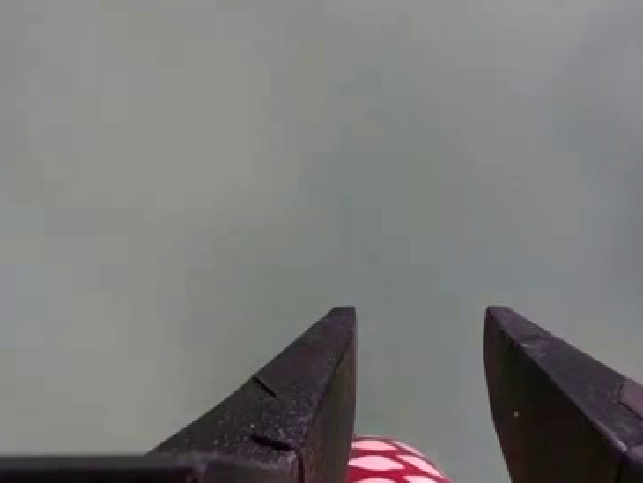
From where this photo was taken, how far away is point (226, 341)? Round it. 19 cm
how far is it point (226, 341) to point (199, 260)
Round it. 3 cm
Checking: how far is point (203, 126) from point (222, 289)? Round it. 5 cm
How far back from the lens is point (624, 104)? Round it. 18 cm
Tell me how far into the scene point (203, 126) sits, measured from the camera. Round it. 19 cm
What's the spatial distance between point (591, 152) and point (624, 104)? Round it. 2 cm
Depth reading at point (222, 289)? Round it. 19 cm
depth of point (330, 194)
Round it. 19 cm
